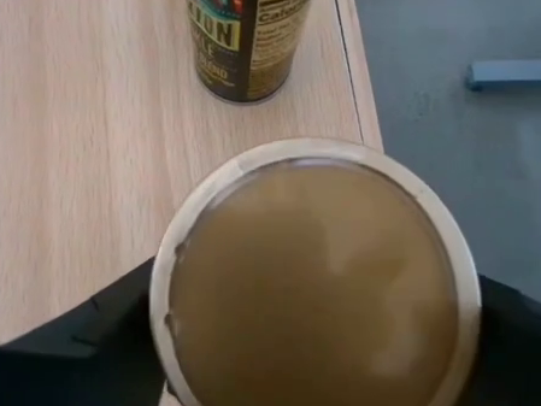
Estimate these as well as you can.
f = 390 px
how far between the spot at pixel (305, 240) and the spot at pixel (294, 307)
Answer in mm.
12 millimetres
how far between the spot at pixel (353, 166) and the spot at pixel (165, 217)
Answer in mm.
122 millimetres
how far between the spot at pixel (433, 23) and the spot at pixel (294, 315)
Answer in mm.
1327 millimetres
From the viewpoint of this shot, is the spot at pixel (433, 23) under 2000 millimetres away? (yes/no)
yes
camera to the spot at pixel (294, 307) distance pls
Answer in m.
0.071 metres
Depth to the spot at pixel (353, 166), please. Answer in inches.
3.0 inches
